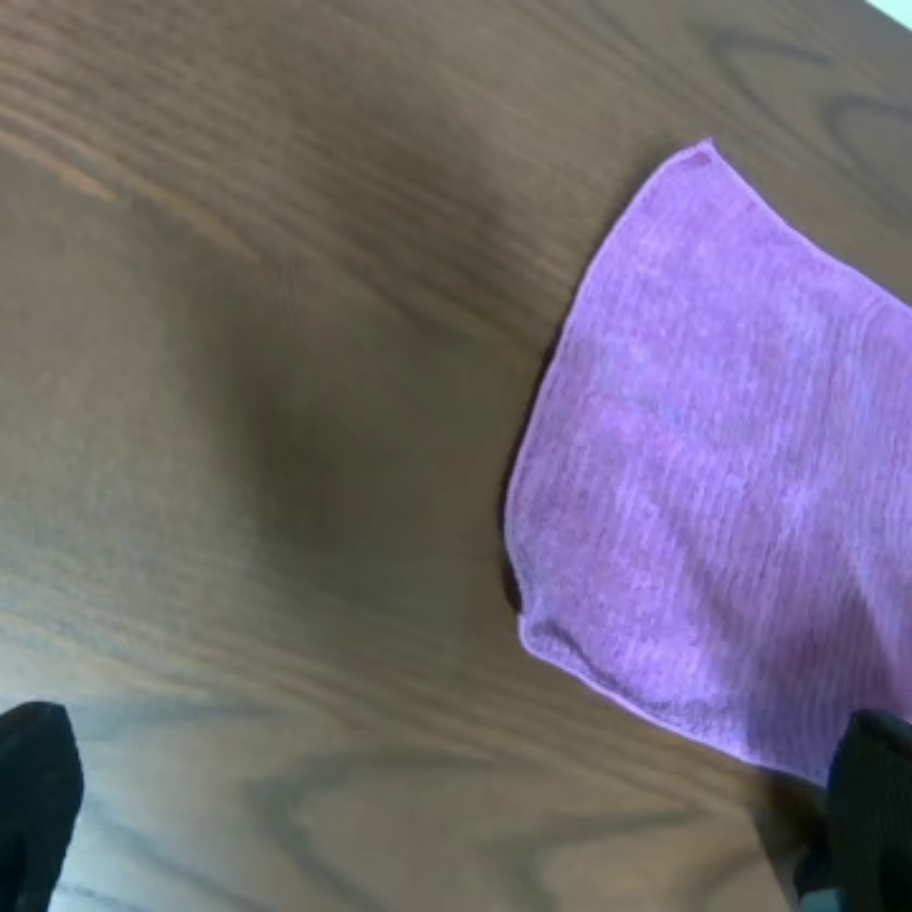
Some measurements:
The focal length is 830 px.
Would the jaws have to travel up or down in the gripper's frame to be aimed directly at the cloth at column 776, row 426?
Down

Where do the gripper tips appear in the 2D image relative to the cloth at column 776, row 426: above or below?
Below

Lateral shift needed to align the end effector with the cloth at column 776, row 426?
Right by 18.1 centimetres

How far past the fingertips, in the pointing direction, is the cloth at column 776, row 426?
About 34.4 centimetres

